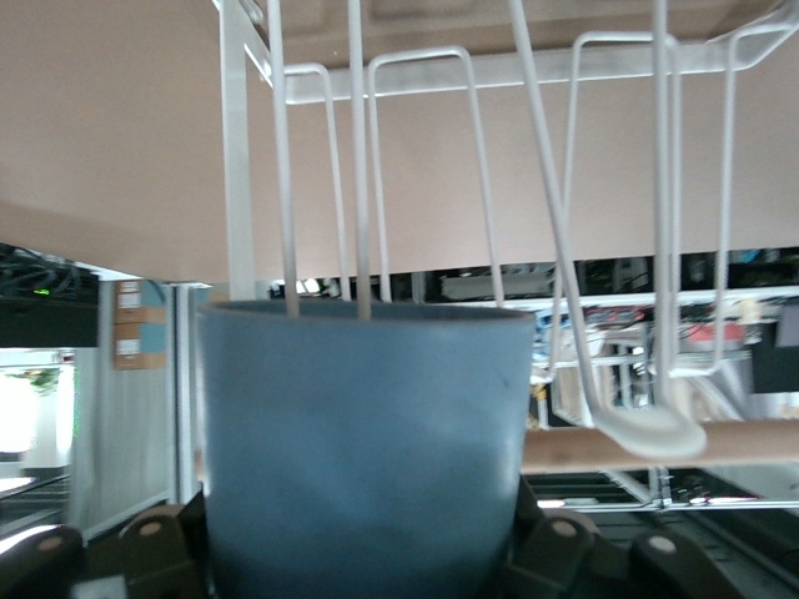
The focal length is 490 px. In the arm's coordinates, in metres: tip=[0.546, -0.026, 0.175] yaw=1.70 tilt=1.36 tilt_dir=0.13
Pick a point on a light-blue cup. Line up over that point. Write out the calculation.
Light-blue cup: at (365, 442)
Going straight down, the gripper lands at: (360, 45)
Gap right in the image ≈ 0.005 m
Gap up in the image ≈ 0.083 m, after correcting for the viewing angle (in raw pixels, the point is below the landing spot)
Image right, in the arm's axes = (cos(yaw), sin(yaw)) = (cos(1.70), sin(1.70)) = (-0.129, 0.992)
Image up, in the arm's axes = (-sin(yaw), cos(yaw)) = (-0.992, -0.129)
Move = gap right × image right + gap up × image up = 0.005 × (-0.129, 0.992) + 0.083 × (-0.992, -0.129) = (-0.083, -0.006) m
Target = tip + move = (0.546, -0.026) + (-0.083, -0.006) = (0.463, -0.032) m
Distance to move = √((-0.083)² + (-0.006)²) = 0.083 m
Lined up before moving (within 0.02 m)? 0.083 ≥ 0.02, so no
